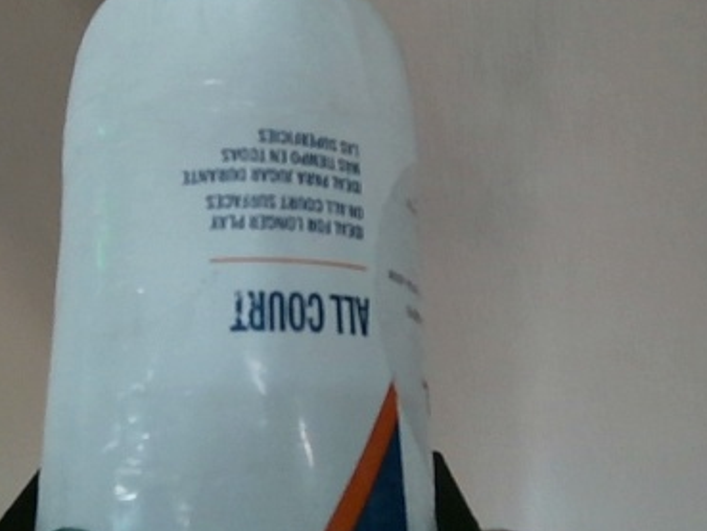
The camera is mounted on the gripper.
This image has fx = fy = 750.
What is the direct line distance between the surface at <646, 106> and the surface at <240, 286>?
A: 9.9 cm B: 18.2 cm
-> B: 18.2 cm
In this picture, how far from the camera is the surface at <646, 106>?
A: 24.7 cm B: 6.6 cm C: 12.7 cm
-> A: 24.7 cm
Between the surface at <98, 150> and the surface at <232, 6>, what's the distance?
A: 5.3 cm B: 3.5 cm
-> B: 3.5 cm
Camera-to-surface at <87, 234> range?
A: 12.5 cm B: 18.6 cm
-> A: 12.5 cm
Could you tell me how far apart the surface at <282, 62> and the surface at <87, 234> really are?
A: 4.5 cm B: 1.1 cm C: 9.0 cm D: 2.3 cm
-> A: 4.5 cm
